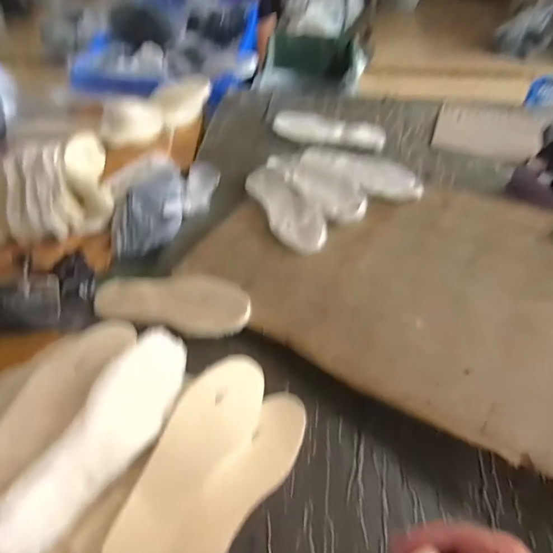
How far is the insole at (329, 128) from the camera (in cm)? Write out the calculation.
Endpoints: (271, 123), (385, 142)
Physical span ≈ 29.0 cm
Apparent span = √((385 − 271)² + (142 − 123)²) = 116 px
Focal length ≈ 410 px
Distance = focal length × physical span / apparent span = 410 × 29.0 / 116 = 102.5 cm
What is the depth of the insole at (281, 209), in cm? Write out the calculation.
Endpoints: (246, 178), (323, 246)
Physical span ≈ 20.8 cm
Apparent span = √((323 − 246)² + (246 − 178)²) = 103 px
Distance = focal length × physical span / apparent span = 410 × 20.8 / 103 = 82.8 cm
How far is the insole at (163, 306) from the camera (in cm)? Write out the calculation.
Endpoints: (93, 306), (251, 306)
Physical span ≈ 26.5 cm
Apparent span = 251 − 93 = 158 px
Distance = focal length × physical span / apparent span = 410 × 26.5 / 158 = 68.8 cm
